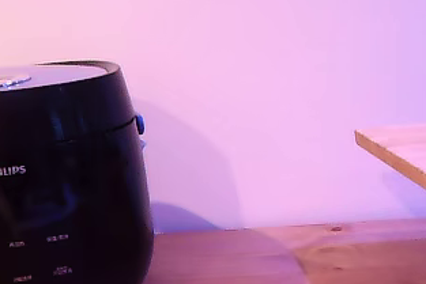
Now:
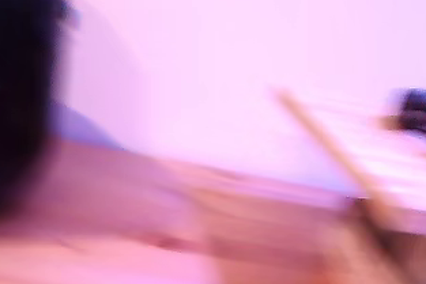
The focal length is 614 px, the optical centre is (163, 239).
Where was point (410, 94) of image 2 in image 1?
out of view
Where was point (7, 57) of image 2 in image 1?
[87, 176]
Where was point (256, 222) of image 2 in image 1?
[369, 269]
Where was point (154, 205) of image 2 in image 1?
[260, 276]
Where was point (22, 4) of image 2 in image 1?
[91, 127]
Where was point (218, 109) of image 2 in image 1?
[303, 167]
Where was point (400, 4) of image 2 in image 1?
out of view
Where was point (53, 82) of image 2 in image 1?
[134, 186]
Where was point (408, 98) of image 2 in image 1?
out of view
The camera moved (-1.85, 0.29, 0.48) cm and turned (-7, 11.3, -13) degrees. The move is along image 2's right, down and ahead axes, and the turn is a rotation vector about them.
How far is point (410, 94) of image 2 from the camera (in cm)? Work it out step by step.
Match in image 1: out of view, so can't triangulate
Depth ≈ 53.0 cm
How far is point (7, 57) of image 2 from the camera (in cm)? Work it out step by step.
Match in image 1: (87, 176)
Lens distortion: small
Without the rotation = (87, 176) rotated by (7, -11.3, 13) degrees = (-17, 64)
Shift in x = -17 - 7 = -24 px
Pixels from centre = -17 - 163 = -180 px
Depth = (focal length · move right - pixels from centre · move ahead) / shift = (614 · (-1.85) - (-180) · 0.48) / (-24) = (-1135.9 - (-86.4)) / (-24) = -1049.5 / (-24) = 43.7 cm
